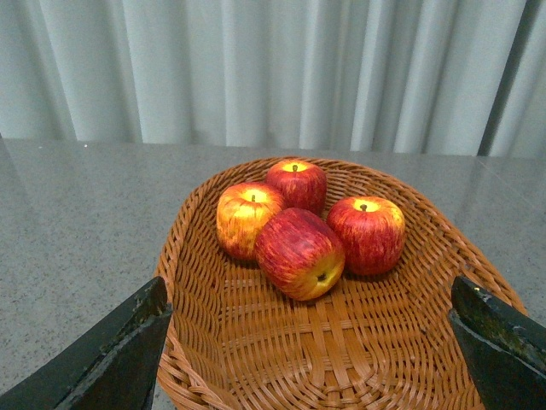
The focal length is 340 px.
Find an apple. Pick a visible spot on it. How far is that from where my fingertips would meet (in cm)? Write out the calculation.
Where the fingertips would meet: pixel (303, 282), depth: about 10.2 cm
Apple: pixel (300, 255), depth: about 25.3 cm
Ahead = object depth - fingertip depth = 25.3 - 10.2 = 15.1 cm
Right of the fingertips: about 1.2 cm
Down from the fingertips: about 1.3 cm
Straight-line distance = sqrt(ahead^2 + right^2 + down^2) = sqrt(15.1^2 + 1.2^2 + 1.3^2) = 15.2 cm
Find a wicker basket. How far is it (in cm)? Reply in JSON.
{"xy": [372, 345], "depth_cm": 25.1}
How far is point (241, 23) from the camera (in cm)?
55.2
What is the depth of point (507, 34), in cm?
54.1
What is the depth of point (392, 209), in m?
0.29
